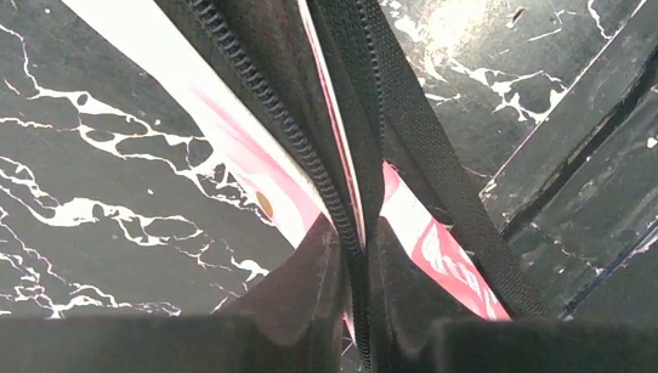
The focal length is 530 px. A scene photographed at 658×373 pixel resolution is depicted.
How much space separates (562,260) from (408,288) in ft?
0.827

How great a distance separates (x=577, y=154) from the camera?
0.928 ft

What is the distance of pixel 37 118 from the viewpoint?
27.2cm

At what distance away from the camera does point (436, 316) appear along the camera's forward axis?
0.080 meters

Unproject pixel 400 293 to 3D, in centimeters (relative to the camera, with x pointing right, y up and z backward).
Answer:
(1.2, -1.8, -8.9)

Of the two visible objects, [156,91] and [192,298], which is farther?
[192,298]

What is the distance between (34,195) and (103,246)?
0.044m

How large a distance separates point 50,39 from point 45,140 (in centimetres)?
5.2

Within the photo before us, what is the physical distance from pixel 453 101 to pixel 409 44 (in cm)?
3.8

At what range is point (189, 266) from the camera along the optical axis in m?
0.305

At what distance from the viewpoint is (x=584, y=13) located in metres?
0.249

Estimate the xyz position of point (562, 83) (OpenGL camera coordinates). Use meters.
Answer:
(0.121, 0.053, -0.263)

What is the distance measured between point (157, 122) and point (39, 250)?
0.103 meters

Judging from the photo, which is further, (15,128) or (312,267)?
(15,128)

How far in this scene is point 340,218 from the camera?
0.122 m

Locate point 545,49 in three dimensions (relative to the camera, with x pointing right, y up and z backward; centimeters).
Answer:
(11.0, 6.9, -25.6)

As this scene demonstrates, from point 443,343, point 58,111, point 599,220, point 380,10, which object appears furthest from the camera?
point 599,220

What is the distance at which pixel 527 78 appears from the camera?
0.859 ft

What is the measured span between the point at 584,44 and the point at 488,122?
0.061 metres

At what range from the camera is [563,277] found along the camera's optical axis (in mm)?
311

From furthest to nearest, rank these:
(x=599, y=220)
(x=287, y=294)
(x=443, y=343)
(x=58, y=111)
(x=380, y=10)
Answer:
(x=599, y=220), (x=58, y=111), (x=380, y=10), (x=287, y=294), (x=443, y=343)

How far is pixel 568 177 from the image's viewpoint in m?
0.288

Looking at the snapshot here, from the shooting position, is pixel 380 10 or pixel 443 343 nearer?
pixel 443 343
